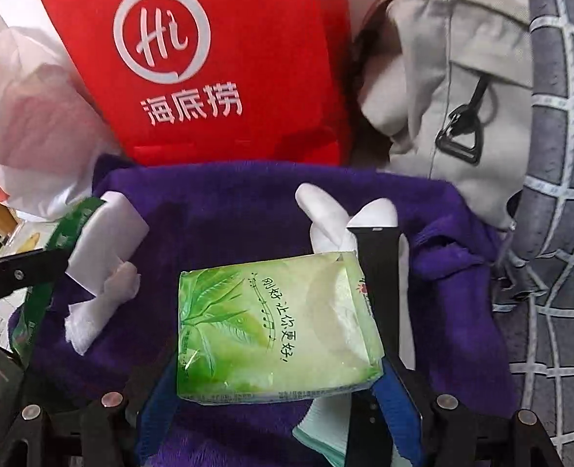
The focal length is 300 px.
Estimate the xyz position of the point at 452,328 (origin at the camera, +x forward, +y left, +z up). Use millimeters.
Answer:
(139, -90, -49)

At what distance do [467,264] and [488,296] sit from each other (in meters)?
0.02

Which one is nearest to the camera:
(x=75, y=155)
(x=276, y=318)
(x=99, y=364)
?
(x=276, y=318)

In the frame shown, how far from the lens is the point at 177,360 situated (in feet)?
0.30

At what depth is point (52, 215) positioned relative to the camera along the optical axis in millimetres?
281

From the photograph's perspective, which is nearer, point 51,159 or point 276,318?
point 276,318

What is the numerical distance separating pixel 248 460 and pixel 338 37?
0.26 metres

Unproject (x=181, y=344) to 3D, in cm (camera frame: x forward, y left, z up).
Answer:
(9.6, 3.8, -3.9)

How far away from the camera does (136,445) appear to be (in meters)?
0.05

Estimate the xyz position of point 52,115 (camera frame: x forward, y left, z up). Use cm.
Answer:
(22.7, 24.4, 13.3)

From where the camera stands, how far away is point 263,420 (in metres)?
0.14

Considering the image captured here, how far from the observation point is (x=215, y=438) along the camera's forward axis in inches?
5.14

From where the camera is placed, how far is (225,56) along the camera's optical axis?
0.573 feet

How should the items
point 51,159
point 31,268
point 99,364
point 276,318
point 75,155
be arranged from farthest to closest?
point 75,155
point 51,159
point 99,364
point 31,268
point 276,318

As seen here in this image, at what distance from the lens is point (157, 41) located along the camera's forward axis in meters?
0.17

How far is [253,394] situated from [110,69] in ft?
0.85

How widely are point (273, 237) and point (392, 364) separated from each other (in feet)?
0.49

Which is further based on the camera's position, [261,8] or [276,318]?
[261,8]

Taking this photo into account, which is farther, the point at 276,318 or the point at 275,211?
the point at 275,211

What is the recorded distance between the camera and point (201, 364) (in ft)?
0.30

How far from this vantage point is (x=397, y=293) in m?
0.14

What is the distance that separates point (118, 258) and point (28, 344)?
0.11 m

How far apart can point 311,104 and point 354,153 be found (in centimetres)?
9.3
